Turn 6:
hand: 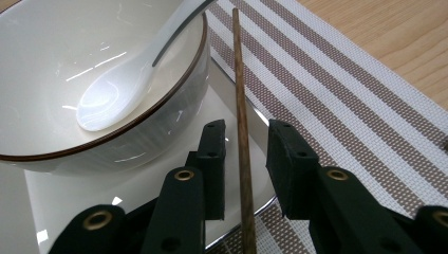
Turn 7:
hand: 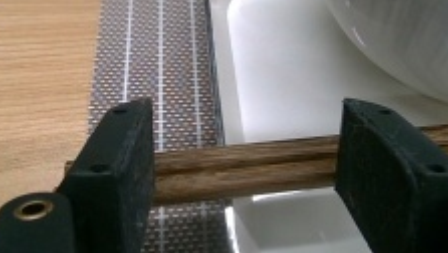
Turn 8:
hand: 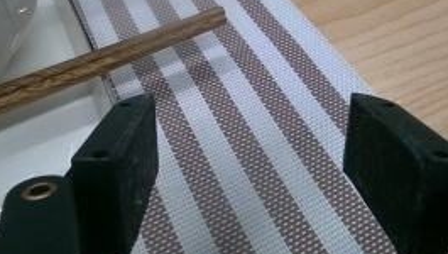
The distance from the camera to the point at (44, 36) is 7.2 in.
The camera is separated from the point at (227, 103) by 6.5 in.
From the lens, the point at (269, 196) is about 5.7 in away.
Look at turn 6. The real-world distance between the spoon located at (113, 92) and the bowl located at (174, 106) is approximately 2.8 in.
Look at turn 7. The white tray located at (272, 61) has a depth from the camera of 6.3 in.
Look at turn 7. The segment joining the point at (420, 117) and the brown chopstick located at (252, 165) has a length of 2.7 in.
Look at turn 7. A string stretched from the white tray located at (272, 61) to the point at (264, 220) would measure 2.4 in.
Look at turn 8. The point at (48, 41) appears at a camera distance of 7.1 in.
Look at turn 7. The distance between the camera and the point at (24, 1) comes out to 7.2 in.
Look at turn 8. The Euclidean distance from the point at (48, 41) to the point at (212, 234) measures 4.9 in.
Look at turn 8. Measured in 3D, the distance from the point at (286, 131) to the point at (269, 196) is 1.2 in.
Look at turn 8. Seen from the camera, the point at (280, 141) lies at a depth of 6.1 in.
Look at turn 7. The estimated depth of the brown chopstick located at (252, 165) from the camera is 4.5 in.
